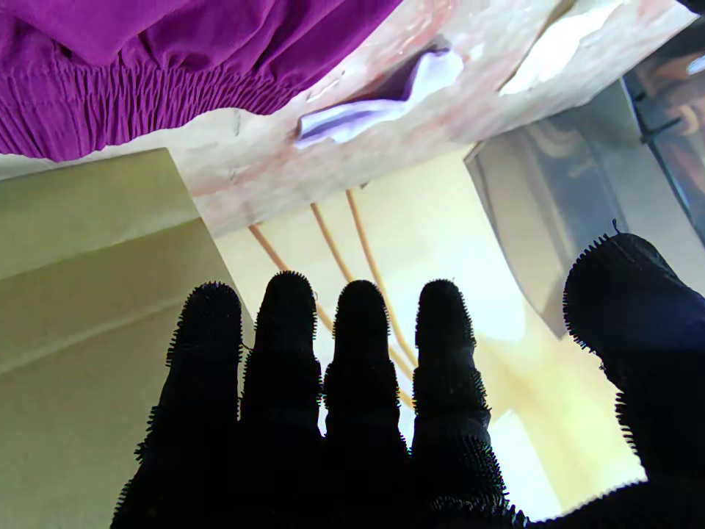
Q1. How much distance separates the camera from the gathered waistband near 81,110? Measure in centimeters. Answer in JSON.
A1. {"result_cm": 19.5}

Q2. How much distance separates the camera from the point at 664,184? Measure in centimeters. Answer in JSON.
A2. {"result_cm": 91.7}

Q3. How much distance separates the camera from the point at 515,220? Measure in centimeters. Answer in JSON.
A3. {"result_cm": 74.7}

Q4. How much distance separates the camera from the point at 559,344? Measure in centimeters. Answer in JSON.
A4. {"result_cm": 71.8}

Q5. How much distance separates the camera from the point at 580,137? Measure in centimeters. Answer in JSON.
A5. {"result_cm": 84.1}

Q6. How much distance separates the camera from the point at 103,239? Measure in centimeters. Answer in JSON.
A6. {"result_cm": 25.0}

